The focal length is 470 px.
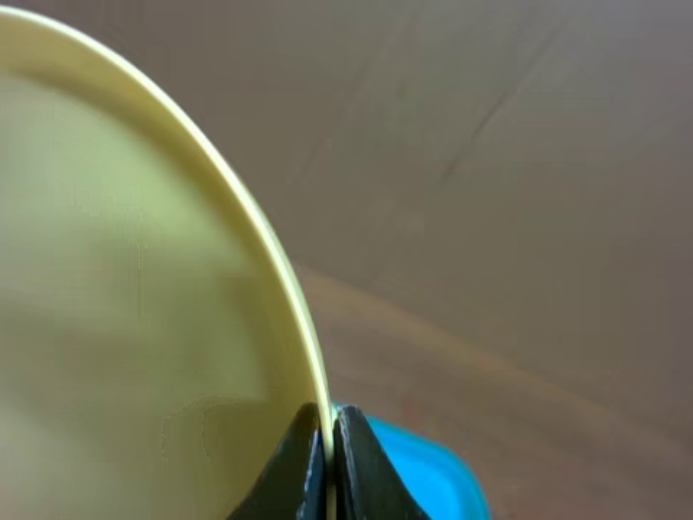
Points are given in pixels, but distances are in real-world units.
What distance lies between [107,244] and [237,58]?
1.338 ft

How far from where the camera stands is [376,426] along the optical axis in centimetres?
43.1

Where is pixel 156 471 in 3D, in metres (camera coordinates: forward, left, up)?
(0.112, 0.047, -0.052)

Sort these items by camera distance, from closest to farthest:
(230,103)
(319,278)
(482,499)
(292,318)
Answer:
(292,318) → (482,499) → (230,103) → (319,278)

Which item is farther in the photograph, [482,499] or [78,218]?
[482,499]

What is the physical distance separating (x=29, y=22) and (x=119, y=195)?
0.038 metres

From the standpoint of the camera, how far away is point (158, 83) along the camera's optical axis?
0.472 m

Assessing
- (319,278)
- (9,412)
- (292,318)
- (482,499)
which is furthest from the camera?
(319,278)

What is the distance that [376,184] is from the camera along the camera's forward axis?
0.536 metres

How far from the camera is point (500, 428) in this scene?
1.759ft

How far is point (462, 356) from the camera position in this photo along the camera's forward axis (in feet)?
1.970

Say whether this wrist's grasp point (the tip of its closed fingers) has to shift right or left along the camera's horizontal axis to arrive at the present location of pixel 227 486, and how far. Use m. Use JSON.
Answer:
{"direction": "left", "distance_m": 0.024}

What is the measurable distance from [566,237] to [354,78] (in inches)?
12.51

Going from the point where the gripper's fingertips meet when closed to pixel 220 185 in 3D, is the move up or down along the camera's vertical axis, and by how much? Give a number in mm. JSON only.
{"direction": "up", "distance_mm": 50}

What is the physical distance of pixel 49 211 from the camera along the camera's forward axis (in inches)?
4.28

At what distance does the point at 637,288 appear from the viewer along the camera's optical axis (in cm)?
61.6

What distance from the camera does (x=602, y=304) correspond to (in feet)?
2.071

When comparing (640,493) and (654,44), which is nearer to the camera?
(654,44)

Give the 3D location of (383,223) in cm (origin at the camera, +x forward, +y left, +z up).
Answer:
(56.5, -4.3, 4.4)

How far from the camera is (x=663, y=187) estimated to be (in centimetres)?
53.7

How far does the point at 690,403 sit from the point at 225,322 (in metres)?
0.876

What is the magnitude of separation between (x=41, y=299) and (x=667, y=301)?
0.717 m

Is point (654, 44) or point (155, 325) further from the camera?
point (654, 44)

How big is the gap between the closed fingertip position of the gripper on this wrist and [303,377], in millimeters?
12

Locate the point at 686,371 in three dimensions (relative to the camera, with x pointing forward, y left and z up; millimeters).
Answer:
(703, -499, -164)

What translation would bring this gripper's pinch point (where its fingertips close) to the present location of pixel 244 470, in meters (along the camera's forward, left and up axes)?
(0.010, 0.019, -0.013)

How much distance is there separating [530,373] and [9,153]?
2.190 feet
